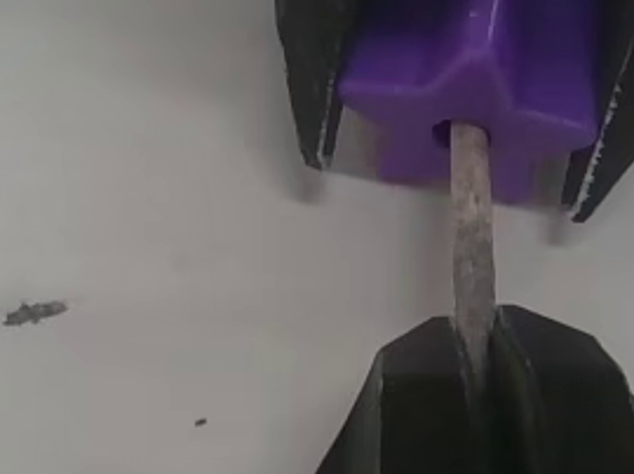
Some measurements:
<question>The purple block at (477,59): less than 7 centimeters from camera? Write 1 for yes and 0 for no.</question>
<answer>0</answer>
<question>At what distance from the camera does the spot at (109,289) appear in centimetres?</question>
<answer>11.8</answer>
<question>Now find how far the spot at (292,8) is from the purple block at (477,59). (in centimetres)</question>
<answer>2.3</answer>
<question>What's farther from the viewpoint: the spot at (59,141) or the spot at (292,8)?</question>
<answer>spot at (59,141)</answer>
